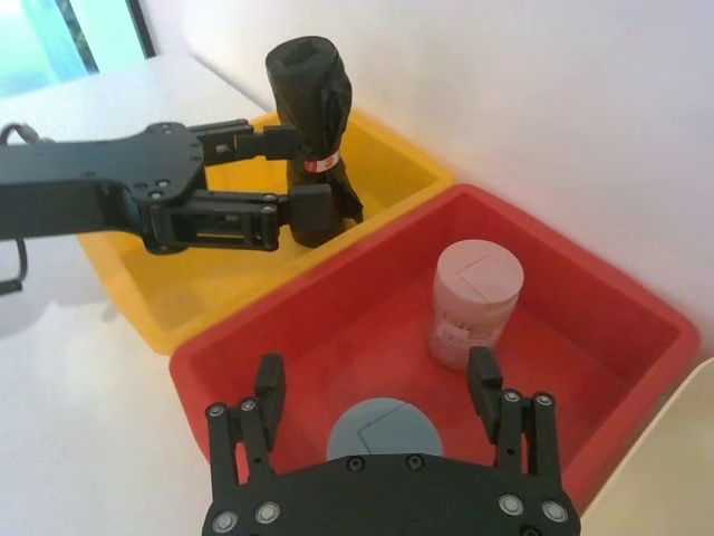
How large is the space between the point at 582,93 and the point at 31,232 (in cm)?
27.9

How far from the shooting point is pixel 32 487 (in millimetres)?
259

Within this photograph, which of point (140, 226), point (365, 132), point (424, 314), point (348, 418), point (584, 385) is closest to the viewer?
point (140, 226)

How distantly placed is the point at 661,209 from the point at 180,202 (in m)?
0.25

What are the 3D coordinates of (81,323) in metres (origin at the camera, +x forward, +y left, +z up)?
(0.327, 0.208, -0.041)

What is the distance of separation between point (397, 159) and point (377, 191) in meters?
0.04

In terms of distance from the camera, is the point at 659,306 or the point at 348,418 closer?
the point at 348,418

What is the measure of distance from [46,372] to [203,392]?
0.17 metres

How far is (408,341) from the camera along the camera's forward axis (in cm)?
31.3

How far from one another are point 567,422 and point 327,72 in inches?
10.17

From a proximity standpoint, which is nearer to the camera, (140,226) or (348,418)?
(140,226)

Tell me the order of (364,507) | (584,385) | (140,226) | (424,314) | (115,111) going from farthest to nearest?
1. (115,111)
2. (424,314)
3. (584,385)
4. (140,226)
5. (364,507)

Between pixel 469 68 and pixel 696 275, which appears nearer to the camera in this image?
pixel 696 275

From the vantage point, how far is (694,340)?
0.776 feet

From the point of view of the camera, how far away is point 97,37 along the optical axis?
1.19 meters

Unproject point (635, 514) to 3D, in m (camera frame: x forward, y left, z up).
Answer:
(0.238, -0.151, -0.135)

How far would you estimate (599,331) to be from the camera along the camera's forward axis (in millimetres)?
283

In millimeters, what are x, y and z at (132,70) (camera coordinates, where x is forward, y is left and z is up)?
(606, 316, 275)

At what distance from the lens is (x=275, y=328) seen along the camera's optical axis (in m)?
0.26

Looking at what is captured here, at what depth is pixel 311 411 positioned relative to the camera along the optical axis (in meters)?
0.28

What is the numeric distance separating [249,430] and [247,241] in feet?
0.24

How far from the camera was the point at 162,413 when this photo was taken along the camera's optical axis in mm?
282

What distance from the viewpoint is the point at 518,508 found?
0.10 metres
